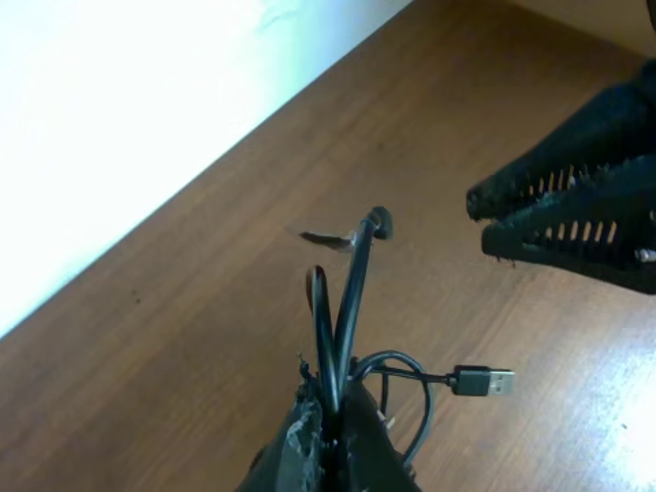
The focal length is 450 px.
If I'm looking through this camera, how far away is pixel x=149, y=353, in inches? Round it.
Approx. 19 inches.

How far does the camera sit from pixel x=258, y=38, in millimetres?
Approx. 553 millimetres.

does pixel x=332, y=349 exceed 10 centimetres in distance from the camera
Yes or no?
No.

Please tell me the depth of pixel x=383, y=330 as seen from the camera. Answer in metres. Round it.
Approx. 0.48 metres.

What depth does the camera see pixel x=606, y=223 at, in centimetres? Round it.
Approx. 17 centimetres.

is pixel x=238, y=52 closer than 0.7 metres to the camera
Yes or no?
Yes.

